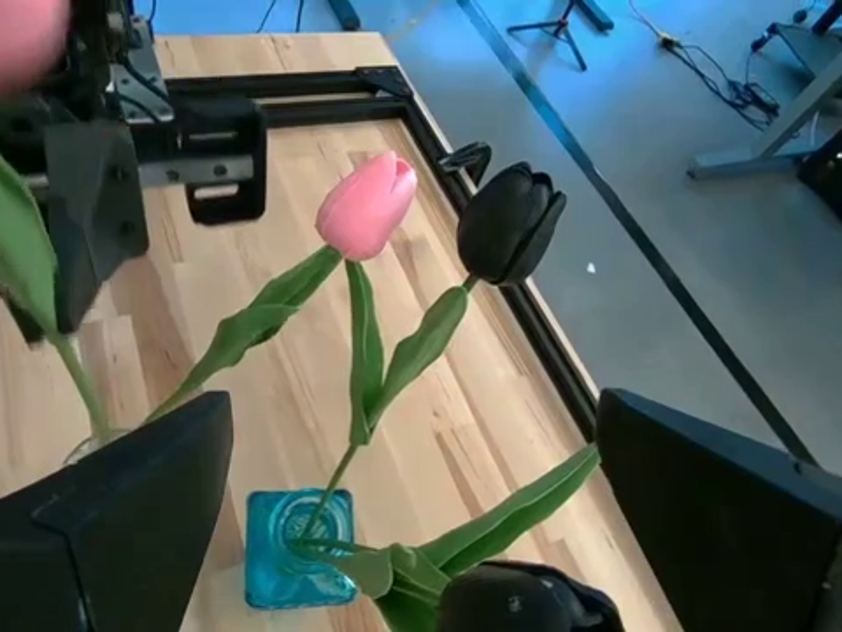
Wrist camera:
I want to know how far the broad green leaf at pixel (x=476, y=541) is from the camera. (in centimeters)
22.5
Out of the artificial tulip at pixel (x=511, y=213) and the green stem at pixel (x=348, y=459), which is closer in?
artificial tulip
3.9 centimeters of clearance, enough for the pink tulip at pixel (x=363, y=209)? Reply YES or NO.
YES
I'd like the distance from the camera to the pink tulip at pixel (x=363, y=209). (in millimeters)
221
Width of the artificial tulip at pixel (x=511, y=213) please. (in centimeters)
3.4
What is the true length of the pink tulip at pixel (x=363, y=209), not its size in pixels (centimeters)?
4.3
